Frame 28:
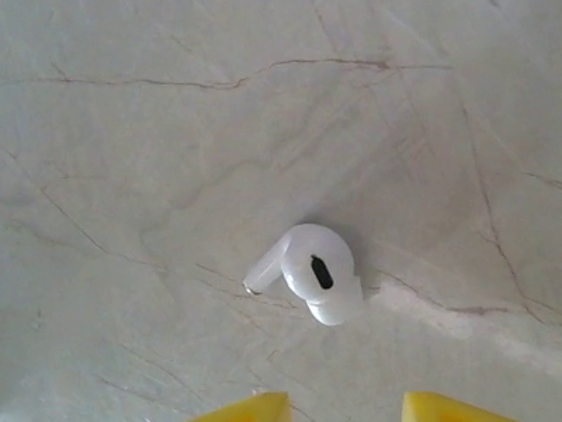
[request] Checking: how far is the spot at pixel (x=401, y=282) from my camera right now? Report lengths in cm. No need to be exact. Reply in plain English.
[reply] Around 12cm.
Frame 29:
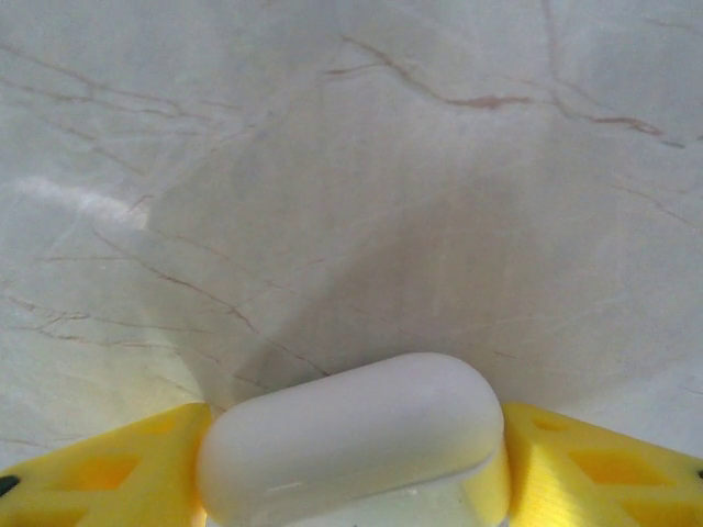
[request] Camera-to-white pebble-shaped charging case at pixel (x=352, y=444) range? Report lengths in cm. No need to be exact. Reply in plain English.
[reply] Roughly 7cm from the viewpoint.
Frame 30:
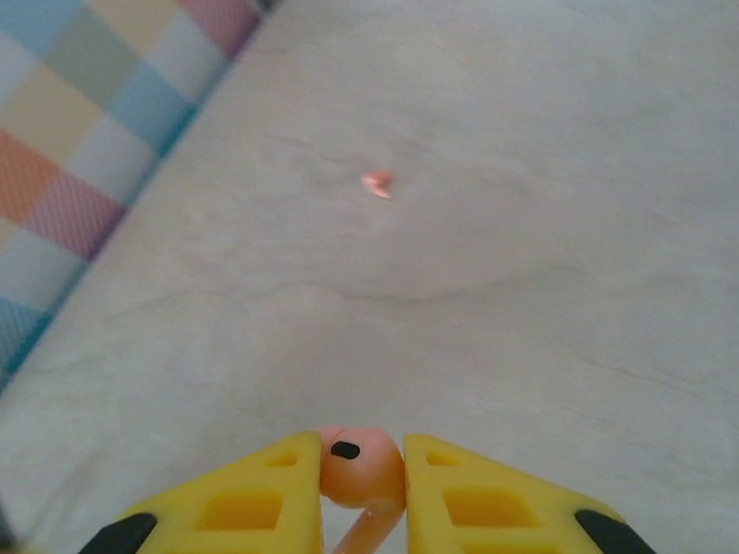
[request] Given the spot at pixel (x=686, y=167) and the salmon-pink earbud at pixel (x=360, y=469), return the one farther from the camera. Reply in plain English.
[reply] That's the spot at pixel (x=686, y=167).
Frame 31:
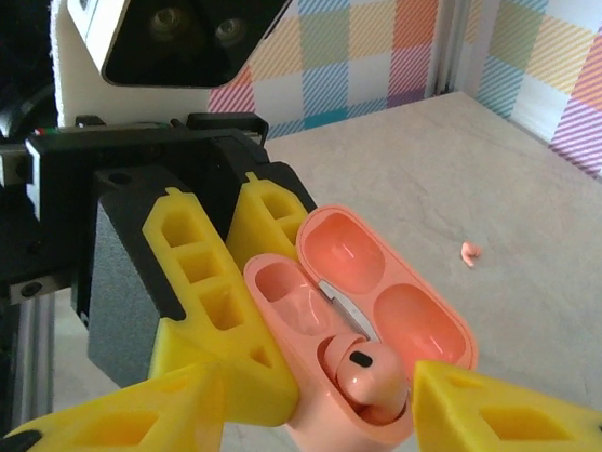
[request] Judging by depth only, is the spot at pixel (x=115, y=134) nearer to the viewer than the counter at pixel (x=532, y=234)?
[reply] Yes.
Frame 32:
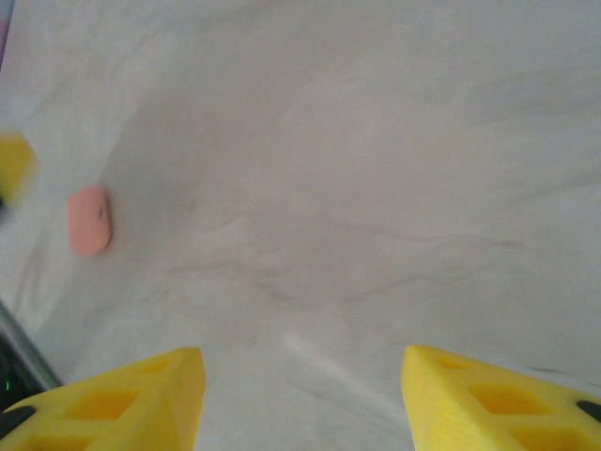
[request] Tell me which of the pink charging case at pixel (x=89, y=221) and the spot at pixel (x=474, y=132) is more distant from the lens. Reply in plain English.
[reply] The pink charging case at pixel (x=89, y=221) is deeper.
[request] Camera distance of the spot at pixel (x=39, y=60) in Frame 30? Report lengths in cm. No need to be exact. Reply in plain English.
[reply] It's 55cm away.
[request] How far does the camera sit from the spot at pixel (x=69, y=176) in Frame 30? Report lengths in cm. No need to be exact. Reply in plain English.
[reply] About 61cm from the camera.
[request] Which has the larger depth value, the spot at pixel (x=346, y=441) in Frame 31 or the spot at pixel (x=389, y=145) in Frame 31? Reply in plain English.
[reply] The spot at pixel (x=389, y=145) in Frame 31 is the farther one.
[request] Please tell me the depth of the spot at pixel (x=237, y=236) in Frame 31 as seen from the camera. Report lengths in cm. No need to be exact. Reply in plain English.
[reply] I'd say 14cm.
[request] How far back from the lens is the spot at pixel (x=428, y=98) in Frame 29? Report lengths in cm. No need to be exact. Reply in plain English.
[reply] Roughly 6cm.
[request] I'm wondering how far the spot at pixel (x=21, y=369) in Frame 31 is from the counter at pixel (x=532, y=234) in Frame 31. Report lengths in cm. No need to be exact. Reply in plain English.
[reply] ~58cm
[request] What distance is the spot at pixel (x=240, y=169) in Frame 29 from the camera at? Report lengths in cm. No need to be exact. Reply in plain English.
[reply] It's roughly 7cm from the lens.
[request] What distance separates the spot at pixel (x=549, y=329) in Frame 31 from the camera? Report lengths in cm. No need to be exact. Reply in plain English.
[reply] That's 42cm.
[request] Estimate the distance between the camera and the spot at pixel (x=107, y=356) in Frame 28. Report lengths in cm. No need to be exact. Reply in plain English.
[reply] Close to 19cm.
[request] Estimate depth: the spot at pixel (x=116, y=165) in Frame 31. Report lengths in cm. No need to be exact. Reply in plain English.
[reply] Estimated at 12cm.
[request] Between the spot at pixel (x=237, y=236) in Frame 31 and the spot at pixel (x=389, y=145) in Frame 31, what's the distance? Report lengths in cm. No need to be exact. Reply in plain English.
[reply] Straight line: 56cm.
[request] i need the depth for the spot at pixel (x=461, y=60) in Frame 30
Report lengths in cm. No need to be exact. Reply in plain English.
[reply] The camera is 46cm from the spot at pixel (x=461, y=60) in Frame 30.
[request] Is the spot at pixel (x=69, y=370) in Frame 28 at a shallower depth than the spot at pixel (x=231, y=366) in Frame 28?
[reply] No.
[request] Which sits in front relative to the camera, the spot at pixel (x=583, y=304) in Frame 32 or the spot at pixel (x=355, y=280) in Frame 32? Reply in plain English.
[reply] The spot at pixel (x=583, y=304) in Frame 32, by the look of it.
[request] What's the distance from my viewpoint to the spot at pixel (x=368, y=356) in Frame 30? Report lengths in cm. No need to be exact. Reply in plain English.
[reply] Estimated at 37cm.
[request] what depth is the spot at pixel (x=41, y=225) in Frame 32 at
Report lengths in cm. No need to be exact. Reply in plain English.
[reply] Roughly 40cm.
